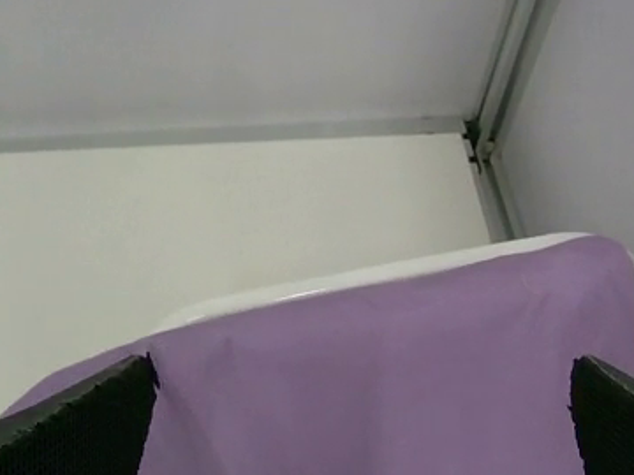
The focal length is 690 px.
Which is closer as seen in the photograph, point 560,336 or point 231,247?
point 560,336

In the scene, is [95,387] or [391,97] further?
[391,97]

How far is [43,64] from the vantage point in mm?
582

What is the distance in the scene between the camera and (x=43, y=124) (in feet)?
2.078

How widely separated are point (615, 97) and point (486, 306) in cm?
24.8

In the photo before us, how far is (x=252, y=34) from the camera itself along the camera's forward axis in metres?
0.580

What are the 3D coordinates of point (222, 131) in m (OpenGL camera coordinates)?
(-0.085, 0.097, -0.650)

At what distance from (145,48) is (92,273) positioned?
0.187 meters

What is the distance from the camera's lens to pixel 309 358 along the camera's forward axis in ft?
0.902

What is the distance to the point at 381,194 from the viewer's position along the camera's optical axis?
0.608 metres

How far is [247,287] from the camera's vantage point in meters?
0.550

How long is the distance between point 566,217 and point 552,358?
0.914ft

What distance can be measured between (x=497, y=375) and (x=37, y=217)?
16.52 inches

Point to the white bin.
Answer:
(372, 273)

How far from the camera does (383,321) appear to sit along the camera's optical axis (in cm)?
29.0

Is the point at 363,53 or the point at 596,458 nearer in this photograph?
the point at 596,458

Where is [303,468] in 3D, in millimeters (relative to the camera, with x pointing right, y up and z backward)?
(-5, -91, -267)

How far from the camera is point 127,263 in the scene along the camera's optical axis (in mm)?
559
